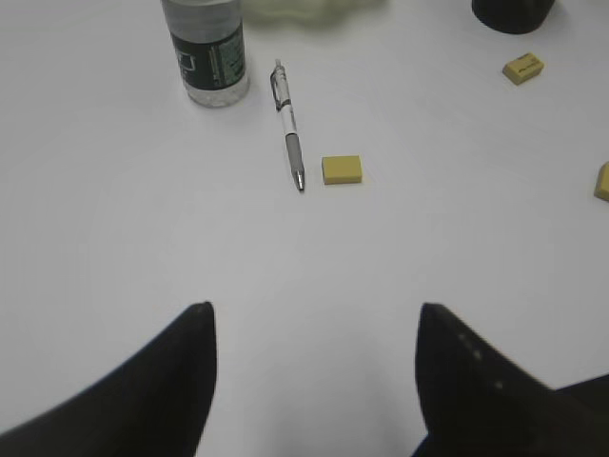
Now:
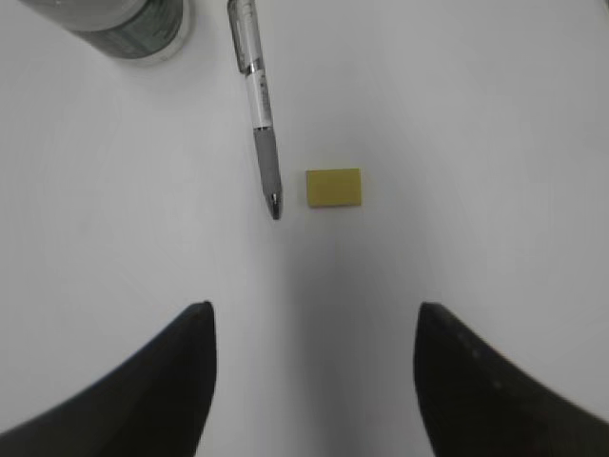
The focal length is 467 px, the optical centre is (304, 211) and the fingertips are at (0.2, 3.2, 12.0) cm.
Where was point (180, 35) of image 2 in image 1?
[239, 91]
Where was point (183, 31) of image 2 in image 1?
[242, 90]
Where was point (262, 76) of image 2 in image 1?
[291, 108]
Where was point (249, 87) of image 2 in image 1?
[282, 114]
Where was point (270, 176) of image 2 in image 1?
[296, 161]
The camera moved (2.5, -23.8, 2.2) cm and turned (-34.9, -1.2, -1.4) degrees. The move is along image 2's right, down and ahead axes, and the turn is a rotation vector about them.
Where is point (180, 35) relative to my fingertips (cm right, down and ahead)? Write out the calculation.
Match in image 1: (239, 91)
Lens distortion: small
Without the rotation = (239, 91) rotated by (34.9, 1.2, 1.4) degrees = (229, -333)
Shift in y = -333 - 35 = -368 px
Pixels from centre = -333 - 211 = -544 px
Depth = (focal length * move down - pixels from centre * move ahead) / shift = (467 * (-23.8) - (-544) * 2.2) / (-368) = (-11114.6 - (-1196.8)) / (-368) = -9917.8 / (-368) = 27.0 cm
Right of the camera = (x - centre x) * depth / focal length = (180 - 304) * 27.0 / 467 = -7.2 cm
Down from the camera = (y - centre y) * depth / focal length = (35 - 211) * 27.0 / 467 = -10.2 cm
Offset = (right, down, depth) - fingertips = (-7.2, -10.2, 27.0) - (0.2, 3.2, 12.0) = (-7.4, -13.4, 15.0) cm
Would the fingertips close on that exact spot? no
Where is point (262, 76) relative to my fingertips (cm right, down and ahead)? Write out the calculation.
Match in image 1: (291, 108)
Lens distortion: small
Without the rotation = (291, 108) rotated by (34.9, 1.2, 1.4) degrees = (306, -296)
Shift in y = -296 - 76 = -372 px
Pixels from centre = -296 - 211 = -507 px
Depth = (focal length * move down - pixels from centre * move ahead) / shift = (467 * (-23.8) - (-507) * 2.2) / (-372) = (-11114.6 - (-1115.4)) / (-372) = -9999.2 / (-372) = 26.9 cm
Right of the camera = (x - centre x) * depth / focal length = (262 - 304) * 26.9 / 467 = -2.4 cm
Down from the camera = (y - centre y) * depth / focal length = (76 - 211) * 26.9 / 467 = -7.8 cm
Offset = (right, down, depth) - fingertips = (-2.4, -7.8, 26.9) - (0.2, 3.2, 12.0) = (-2.6, -11.0, 14.9) cm
Would the fingertips close on that exact spot? no
